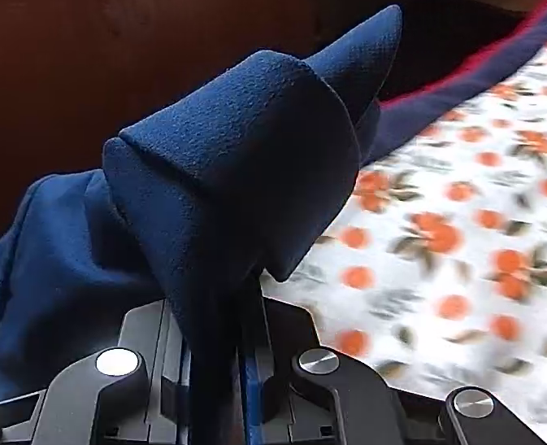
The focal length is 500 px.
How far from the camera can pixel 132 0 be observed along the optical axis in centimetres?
73.0

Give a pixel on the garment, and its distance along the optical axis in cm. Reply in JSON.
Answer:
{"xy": [243, 172], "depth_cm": 10.0}

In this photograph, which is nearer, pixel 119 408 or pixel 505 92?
pixel 119 408

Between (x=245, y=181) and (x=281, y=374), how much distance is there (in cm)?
3.9

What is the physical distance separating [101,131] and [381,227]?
0.59 meters

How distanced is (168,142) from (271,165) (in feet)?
0.07

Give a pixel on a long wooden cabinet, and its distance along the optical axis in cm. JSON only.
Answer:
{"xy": [23, 41], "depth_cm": 65.3}

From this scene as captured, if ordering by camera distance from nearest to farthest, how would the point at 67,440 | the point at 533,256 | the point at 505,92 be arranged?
the point at 67,440, the point at 533,256, the point at 505,92

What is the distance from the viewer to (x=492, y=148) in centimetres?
44.4

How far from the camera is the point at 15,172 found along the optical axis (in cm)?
75.0

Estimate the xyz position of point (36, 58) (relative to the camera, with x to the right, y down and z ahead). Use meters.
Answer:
(-0.366, -0.245, 0.679)

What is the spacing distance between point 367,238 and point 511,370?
0.15m

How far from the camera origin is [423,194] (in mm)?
412

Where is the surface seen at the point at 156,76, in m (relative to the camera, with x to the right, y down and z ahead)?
(-0.204, -0.254, 0.830)

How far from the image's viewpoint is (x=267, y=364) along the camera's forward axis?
0.09m

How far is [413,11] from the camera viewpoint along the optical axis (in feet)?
3.35

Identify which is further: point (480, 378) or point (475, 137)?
point (475, 137)

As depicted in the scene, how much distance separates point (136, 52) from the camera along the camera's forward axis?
30.78 inches

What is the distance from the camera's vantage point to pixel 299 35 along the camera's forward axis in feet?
3.23
